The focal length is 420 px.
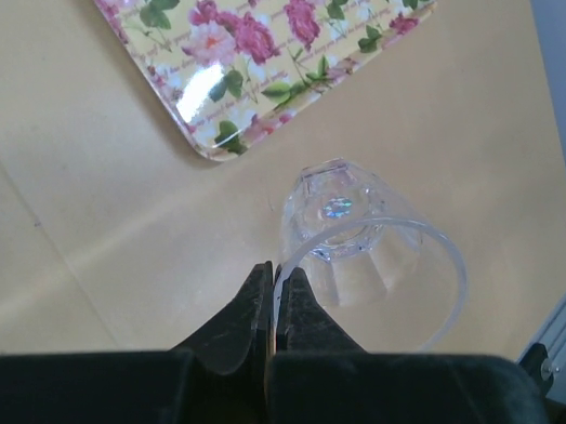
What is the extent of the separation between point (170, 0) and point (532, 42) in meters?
0.468

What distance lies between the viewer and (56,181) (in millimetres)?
241

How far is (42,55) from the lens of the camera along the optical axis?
0.237 meters

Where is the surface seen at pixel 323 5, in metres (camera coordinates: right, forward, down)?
(0.032, 0.339, -0.163)

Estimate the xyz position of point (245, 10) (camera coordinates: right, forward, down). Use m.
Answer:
(-0.026, 0.301, -0.141)

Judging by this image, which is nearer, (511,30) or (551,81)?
(511,30)

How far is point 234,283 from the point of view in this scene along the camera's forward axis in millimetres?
301

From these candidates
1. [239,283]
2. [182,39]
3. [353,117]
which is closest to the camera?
[182,39]

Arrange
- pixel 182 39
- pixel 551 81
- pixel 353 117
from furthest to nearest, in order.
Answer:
pixel 551 81 > pixel 353 117 > pixel 182 39

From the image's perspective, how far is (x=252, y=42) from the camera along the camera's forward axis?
0.305 m

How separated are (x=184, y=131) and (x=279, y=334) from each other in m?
0.206

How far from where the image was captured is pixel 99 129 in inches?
9.95

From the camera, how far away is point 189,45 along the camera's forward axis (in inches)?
11.01

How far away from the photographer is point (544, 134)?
54.7 cm

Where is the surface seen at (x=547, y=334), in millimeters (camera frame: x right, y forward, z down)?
(362, 558, 168)

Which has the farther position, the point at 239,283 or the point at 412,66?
the point at 412,66

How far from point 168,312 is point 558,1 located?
583 mm

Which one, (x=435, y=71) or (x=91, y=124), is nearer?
(x=91, y=124)

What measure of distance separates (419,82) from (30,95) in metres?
0.326

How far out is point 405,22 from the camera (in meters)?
0.384

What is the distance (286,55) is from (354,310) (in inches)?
8.44

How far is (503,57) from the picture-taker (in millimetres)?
490

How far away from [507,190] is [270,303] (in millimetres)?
480
